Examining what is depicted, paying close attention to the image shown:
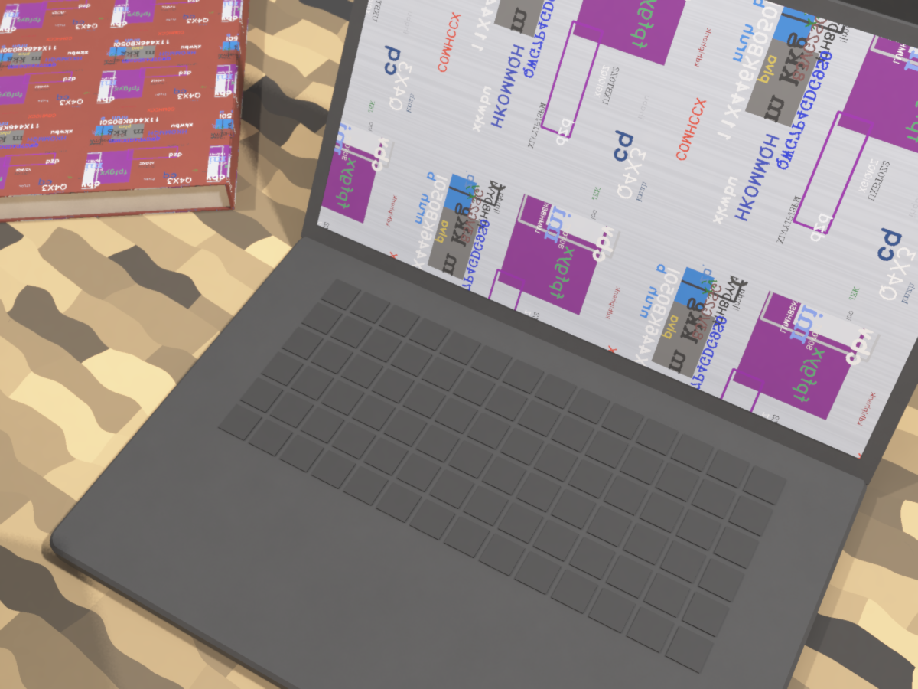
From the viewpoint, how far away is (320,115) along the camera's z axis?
731 millimetres

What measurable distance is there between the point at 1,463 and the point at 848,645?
0.425m

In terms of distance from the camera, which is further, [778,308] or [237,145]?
[237,145]

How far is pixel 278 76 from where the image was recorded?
75.4 centimetres

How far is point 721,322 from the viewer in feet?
1.855

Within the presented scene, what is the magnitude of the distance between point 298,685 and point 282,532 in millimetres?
76

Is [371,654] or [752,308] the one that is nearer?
[371,654]

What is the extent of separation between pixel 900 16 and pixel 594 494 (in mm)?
476

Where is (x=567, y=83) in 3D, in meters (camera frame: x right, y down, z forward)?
(0.054, -0.130, 0.566)

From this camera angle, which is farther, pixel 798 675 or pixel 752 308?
pixel 752 308

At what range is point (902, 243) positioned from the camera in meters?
0.520

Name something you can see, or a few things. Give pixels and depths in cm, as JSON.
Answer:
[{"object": "laptop", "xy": [548, 357], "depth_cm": 60.3}]

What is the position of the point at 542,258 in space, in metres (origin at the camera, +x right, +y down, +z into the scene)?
(0.044, -0.045, 0.596)

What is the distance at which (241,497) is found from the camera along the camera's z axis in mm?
556

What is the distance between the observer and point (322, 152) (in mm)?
635

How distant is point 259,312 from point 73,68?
0.235 m

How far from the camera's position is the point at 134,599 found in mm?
530

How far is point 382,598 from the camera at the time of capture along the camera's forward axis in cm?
52.5
